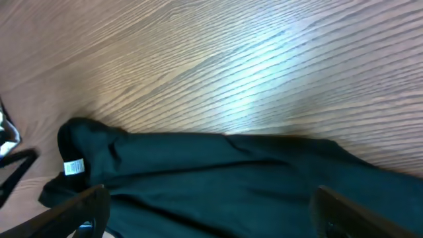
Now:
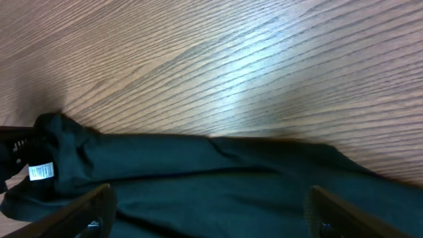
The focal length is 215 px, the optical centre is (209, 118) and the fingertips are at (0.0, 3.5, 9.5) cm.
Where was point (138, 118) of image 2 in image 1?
[162, 118]
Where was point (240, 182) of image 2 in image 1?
[252, 174]
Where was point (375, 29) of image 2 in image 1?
[366, 40]
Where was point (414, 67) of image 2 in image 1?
[400, 72]
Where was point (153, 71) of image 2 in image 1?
[176, 78]
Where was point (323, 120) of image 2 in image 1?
[324, 118]
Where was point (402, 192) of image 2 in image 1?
[396, 181]
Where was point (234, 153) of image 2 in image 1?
[248, 148]
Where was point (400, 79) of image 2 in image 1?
[389, 82]
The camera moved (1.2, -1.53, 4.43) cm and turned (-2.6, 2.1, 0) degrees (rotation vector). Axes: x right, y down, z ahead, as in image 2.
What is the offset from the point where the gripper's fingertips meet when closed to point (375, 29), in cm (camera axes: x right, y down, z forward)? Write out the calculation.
In image 1: (366, 40)
Lens distortion: small
Corrected for the turn = (366, 40) rotated by (2.6, -2.1, 0) degrees = (357, 31)
Parallax in x = 357 - 375 = -18 px
Pixels from centre = 357 - 209 = 148 px
Depth = (focal length * move right - pixels from centre * move ahead) / parallax = (215 * 1.2 - 148 * 4.43) / (-18) = (258 - 655.64) / (-18) = -397.64 / (-18) = 22.1 cm
Right of the camera = (x - centre x) * depth / focal length = (375 - 209) * 22.1 / 215 = 17.1 cm
Down from the camera = (y - centre y) * depth / focal length = (29 - 118) * 22.1 / 215 = -9.1 cm
Offset = (right, down, depth) - fingertips = (17.1, -9.1, 22.1) - (0.0, 3.5, 9.5) = (17.1, -12.6, 12.6) cm
Between the fingers? no
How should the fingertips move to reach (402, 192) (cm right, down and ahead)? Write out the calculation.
In image 1: (396, 181)
Lens distortion: small
Corrected for the turn = (396, 181) rotated by (2.6, -2.1, 0) degrees = (380, 169)
Parallax in y = 169 - 192 = -23 px
Pixels from centre = 169 - 118 = 51 px
Depth = (focal length * move down - pixels from centre * move ahead) / parallax = (215 * (-1.53) - 51 * 4.43) / (-23) = (-328.95 - 225.93) / (-23) = -554.88 / (-23) = 24.1 cm
Right of the camera ≈ 21.8 cm
Down from the camera ≈ 8.5 cm
Offset = (right, down, depth) - fingertips = (21.8, 8.5, 24.1) - (0.0, 3.5, 9.5) = (21.8, 5.0, 14.6) cm
Between the fingers? no
